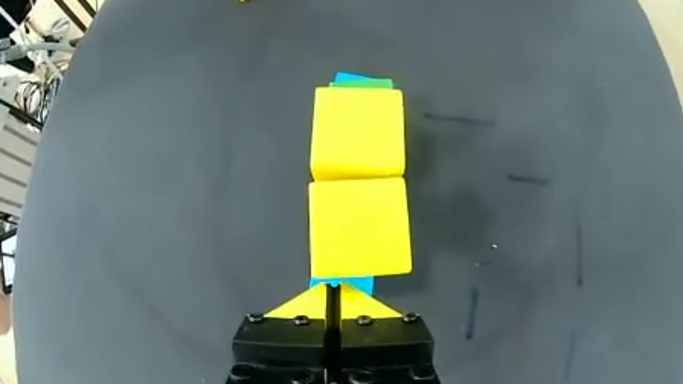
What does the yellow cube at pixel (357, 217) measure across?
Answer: 0.030 m
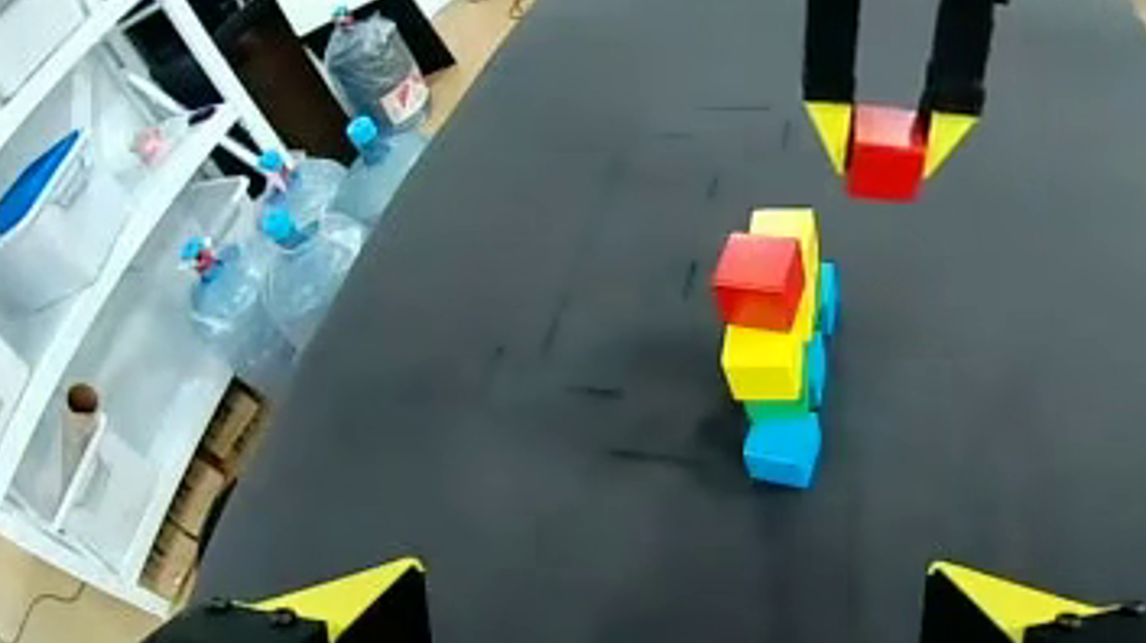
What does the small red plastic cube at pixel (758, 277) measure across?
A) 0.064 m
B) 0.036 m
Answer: B) 0.036 m
